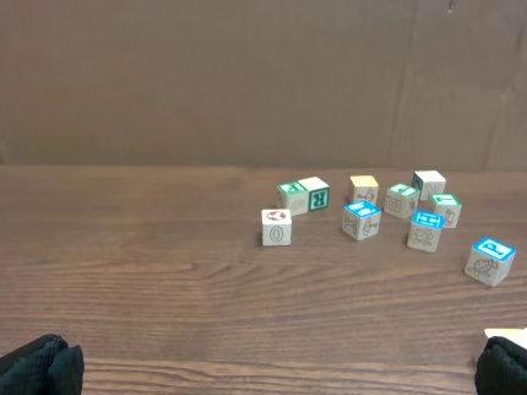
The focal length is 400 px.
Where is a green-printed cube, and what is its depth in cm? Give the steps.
Location: (447, 205)
Edge pixels: (446, 194), (446, 227)
Apparent span = 227 - 194 = 33 px
True span: about 3.8 cm
Distance = focal length * true span / apparent span = 400 * 3.8 / 33 = 46.1 cm
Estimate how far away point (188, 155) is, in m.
0.634
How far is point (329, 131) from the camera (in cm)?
59.6
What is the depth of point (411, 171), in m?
0.610
